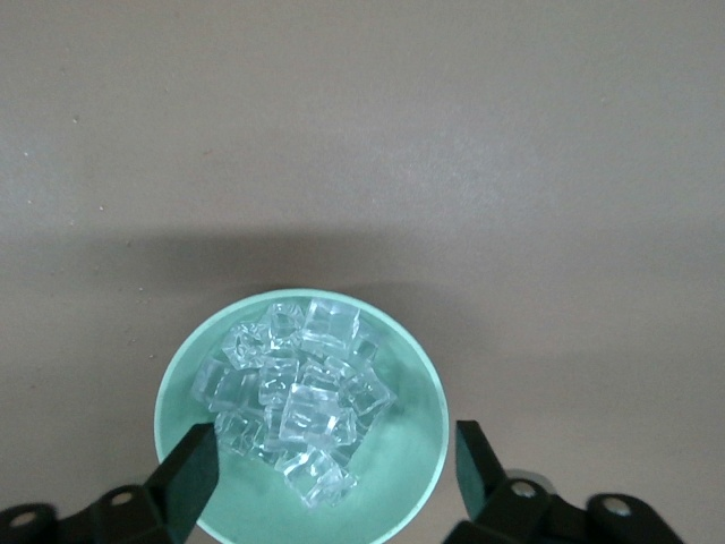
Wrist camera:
Using depth, how far is point (649, 346) from point (654, 149)? (Unit: cm) Tell me briefly. -> Around 11.4 centimeters.
What distance is point (654, 149) from the camera at? (Unit: cm) Tell me briefly. -> 24.2 centimeters.
Please tell me the depth of point (504, 253) as seen from the camera. (Unit: cm) Tell me briefly. -> Roughly 24.8 centimeters.
Checking: how far is point (316, 90) from my camera right now? (Unit: cm) Tell me briefly. -> Roughly 23.4 centimeters.
Tell me how far into the scene point (450, 120) sits, measured from the camera. (Unit: cm) Answer in a sentence. -> I'd say 23.8 centimeters.
What is the Euclidean distance between point (504, 253) and point (376, 194)? (Unit: cm) Tell me briefly. -> roughly 8.0 centimeters
Find the depth of point (594, 392). (Unit: cm) Answer in a sentence. -> It's about 26.0 centimeters away.
Point (450, 120) and point (316, 90): distance? (Unit: cm) Answer in a sentence. -> I get 7.4 centimeters.
